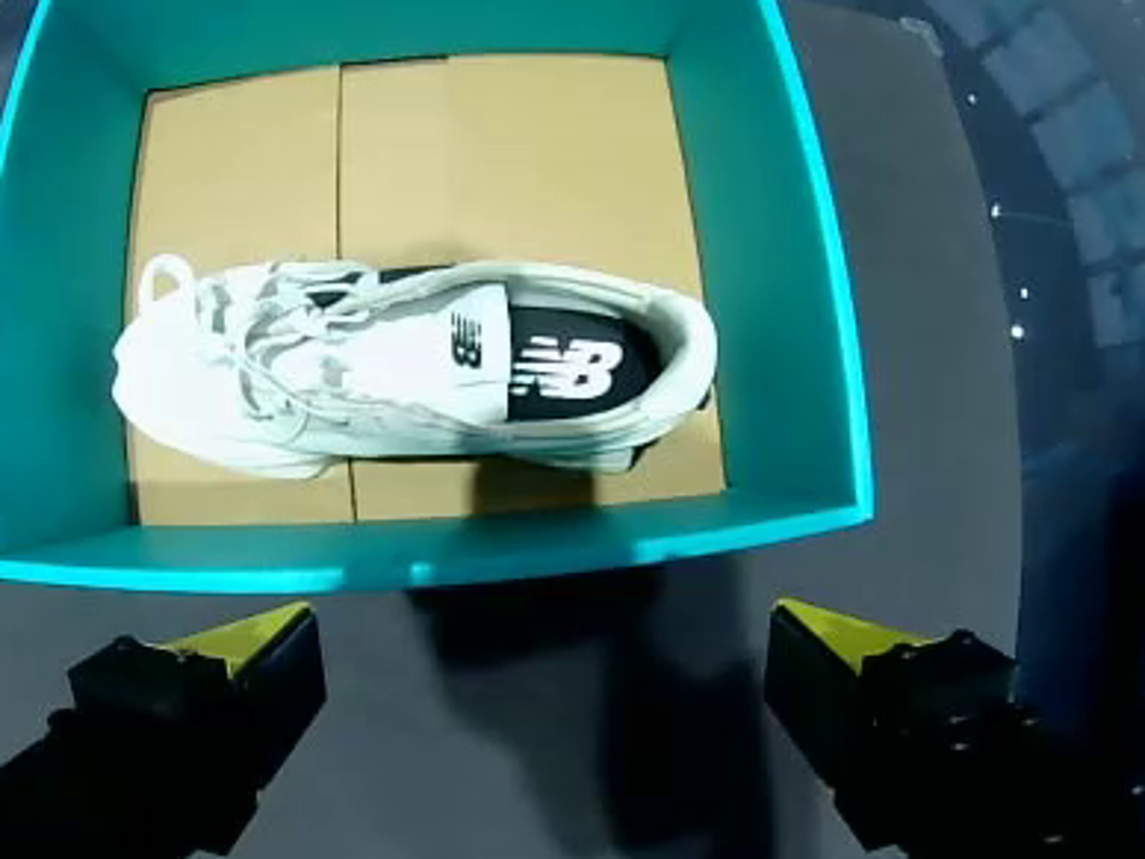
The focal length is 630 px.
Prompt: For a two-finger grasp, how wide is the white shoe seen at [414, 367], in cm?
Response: roughly 7.5 centimeters

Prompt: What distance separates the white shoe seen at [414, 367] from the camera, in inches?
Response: That's 9.4 inches.

